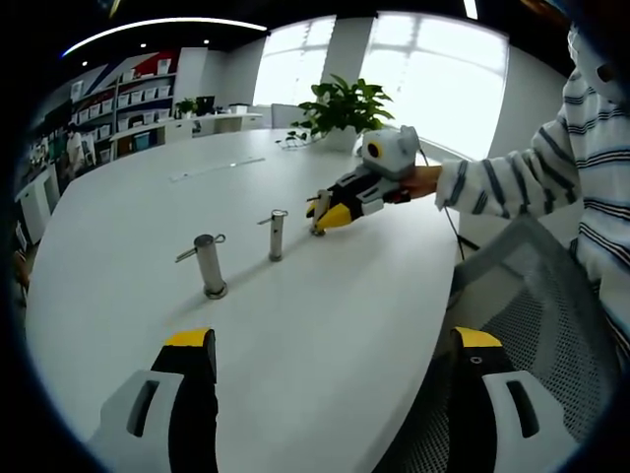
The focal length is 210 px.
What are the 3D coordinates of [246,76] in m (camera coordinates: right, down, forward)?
(-1.817, -3.647, 3.277)

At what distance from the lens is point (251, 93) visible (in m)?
3.385

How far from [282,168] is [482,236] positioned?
2373mm

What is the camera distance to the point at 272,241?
23.3 centimetres

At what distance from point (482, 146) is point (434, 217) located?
2079 mm

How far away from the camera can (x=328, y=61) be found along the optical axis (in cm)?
218.9

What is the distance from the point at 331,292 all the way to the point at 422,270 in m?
0.153

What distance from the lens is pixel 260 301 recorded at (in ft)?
0.645

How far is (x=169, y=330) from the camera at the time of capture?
0.456 feet

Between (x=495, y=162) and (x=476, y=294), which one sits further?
(x=476, y=294)

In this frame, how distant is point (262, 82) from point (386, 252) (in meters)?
4.512

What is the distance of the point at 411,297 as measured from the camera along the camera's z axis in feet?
0.788

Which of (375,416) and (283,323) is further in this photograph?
(283,323)

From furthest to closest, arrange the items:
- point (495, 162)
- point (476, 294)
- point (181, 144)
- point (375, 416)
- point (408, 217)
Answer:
point (476, 294) → point (181, 144) → point (408, 217) → point (495, 162) → point (375, 416)

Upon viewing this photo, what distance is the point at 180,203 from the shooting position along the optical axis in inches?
12.25

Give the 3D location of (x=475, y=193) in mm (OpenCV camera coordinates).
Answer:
(236, -75, 265)

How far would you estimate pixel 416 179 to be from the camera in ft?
0.982

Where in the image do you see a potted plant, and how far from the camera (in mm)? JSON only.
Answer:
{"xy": [340, 109], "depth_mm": 759}
